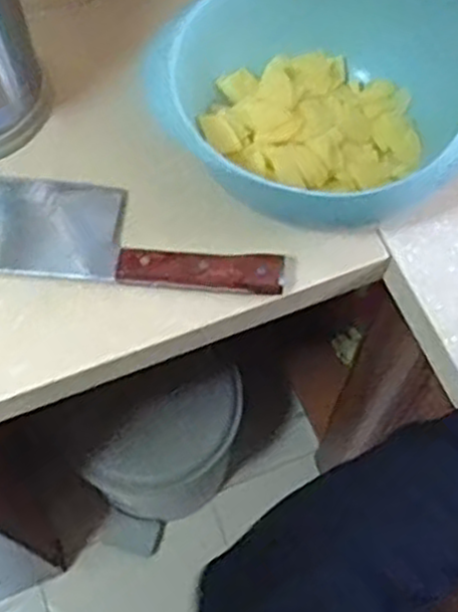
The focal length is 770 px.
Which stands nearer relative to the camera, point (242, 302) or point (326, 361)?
point (242, 302)

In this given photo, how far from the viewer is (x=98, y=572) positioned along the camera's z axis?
1.335 metres

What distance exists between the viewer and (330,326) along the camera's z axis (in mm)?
1304

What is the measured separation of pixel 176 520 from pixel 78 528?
0.162 metres

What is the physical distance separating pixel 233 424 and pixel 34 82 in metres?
0.646

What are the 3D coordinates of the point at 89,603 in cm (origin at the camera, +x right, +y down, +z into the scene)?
(-23.0, 49.0, 133.6)

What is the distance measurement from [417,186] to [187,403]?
669mm

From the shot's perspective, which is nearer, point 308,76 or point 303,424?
point 308,76

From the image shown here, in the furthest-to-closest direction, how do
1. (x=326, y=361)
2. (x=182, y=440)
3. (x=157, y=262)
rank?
(x=326, y=361) → (x=182, y=440) → (x=157, y=262)

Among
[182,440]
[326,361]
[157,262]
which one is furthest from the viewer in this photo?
[326,361]

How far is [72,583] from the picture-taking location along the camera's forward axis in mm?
1339

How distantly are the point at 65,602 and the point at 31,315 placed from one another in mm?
916

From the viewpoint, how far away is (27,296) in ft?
1.867

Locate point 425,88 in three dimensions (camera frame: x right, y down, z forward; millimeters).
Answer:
(153, -168, 581)

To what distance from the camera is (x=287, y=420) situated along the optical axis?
1.337m

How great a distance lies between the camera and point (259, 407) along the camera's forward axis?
52.41 inches

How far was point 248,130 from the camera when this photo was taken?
571mm

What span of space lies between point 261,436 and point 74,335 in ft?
2.668

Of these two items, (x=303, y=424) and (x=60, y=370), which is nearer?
(x=60, y=370)

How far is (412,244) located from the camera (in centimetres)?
57.8

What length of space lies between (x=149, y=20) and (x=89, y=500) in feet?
2.772

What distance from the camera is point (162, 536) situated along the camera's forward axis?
4.366ft

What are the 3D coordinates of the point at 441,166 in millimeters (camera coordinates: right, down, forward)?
(132, -87, 470)
